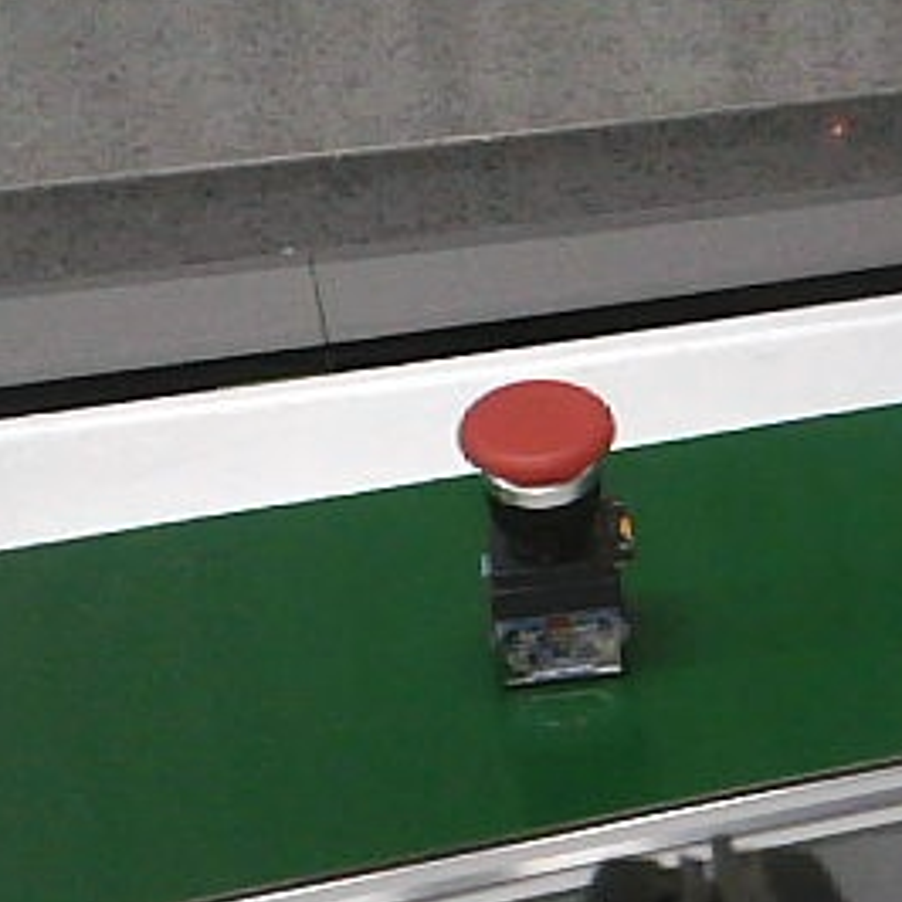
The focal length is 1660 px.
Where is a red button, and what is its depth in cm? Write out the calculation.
Position in the image: (534, 435)
Edge pixels: (459, 434), (612, 434)
Span in pixels = 612 − 459 = 153 px
Actual span ≈ 3.6 cm
Depth = focal length × actual span ÷ span in pixels = 1660 × 3.6 ÷ 153 = 39.1 cm
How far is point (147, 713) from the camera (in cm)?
43.2
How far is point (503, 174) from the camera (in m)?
0.635
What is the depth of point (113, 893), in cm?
38.7
